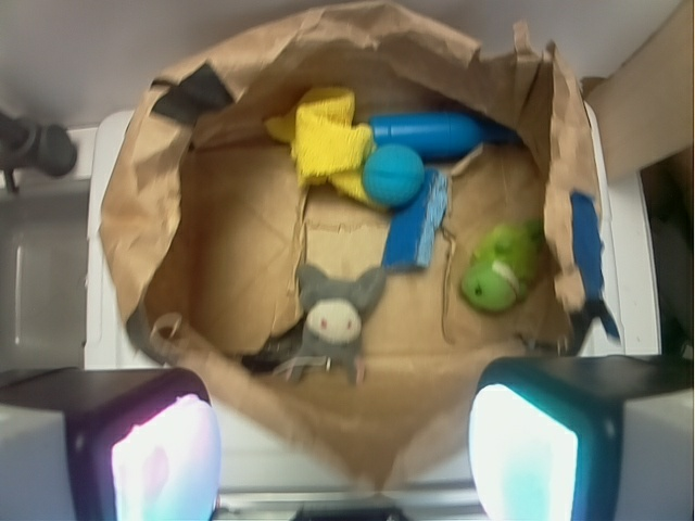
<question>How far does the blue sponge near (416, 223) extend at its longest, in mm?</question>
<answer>72 mm</answer>
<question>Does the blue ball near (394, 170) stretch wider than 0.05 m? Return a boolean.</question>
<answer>False</answer>
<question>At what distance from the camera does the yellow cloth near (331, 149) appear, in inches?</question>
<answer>8.7 in</answer>
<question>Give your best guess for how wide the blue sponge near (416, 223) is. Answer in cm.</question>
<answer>3.0 cm</answer>
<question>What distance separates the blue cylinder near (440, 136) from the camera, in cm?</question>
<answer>24.7 cm</answer>
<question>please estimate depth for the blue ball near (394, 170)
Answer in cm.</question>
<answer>22.0 cm</answer>
